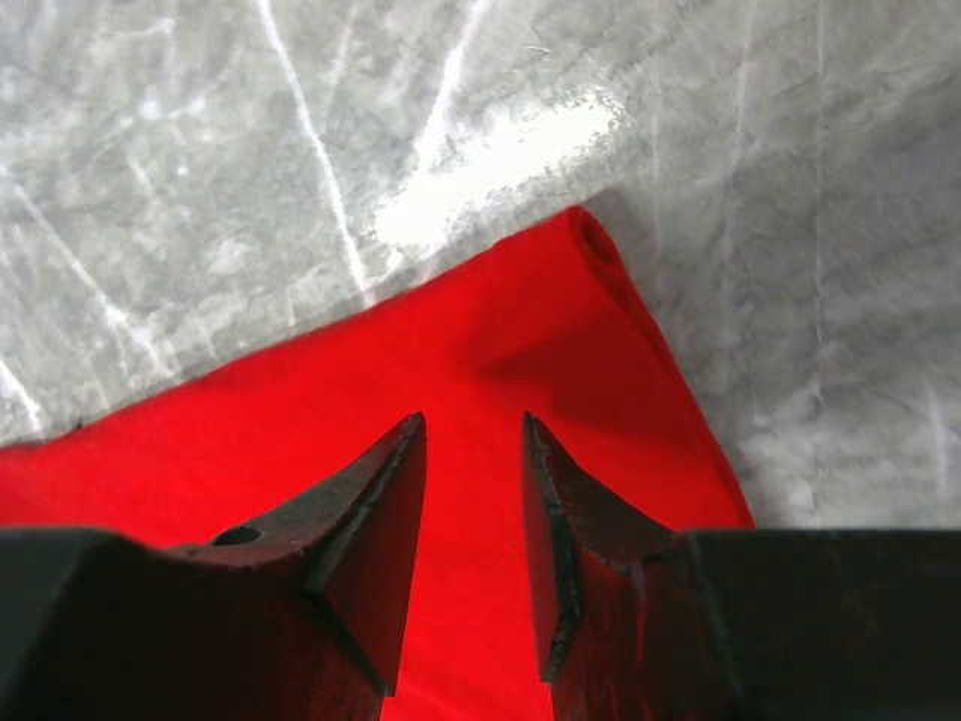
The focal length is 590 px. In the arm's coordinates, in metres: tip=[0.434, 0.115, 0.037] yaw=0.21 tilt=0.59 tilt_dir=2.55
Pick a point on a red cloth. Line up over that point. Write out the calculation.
Red cloth: pixel (538, 326)
Spot straight below the gripper: (502, 395)
Error right in the picture ≈ 0.011 m
Error up in the picture ≈ 0.024 m
Picture right, in the arm's axes = (cos(yaw), sin(yaw)) = (cos(0.21), sin(0.21)) = (0.978, 0.208)
Picture up, in the arm's axes = (-sin(yaw), cos(yaw)) = (-0.208, 0.978)
Move = error right · picture right + error up · picture up = 0.011 · (0.978, 0.208) + 0.024 · (-0.208, 0.978) = (0.006, 0.026) m
New position = tip + move = (0.434, 0.115) + (0.006, 0.026) = (0.440, 0.141) m
Distance to move = √(0.006² + 0.026²) = 0.027 m
Already lined up (within 0.02 m)? 0.027 ≥ 0.02, so no
